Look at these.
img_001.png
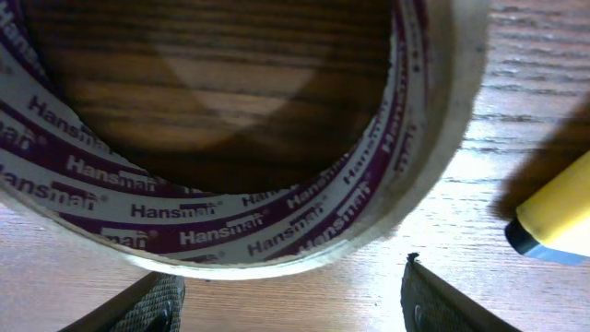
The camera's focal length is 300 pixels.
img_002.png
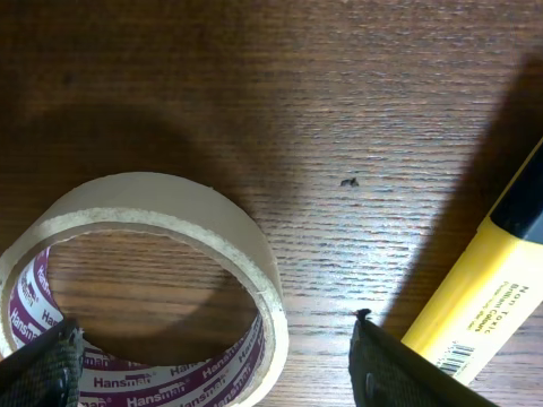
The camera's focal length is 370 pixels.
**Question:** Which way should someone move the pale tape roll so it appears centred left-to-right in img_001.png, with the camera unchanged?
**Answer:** Right

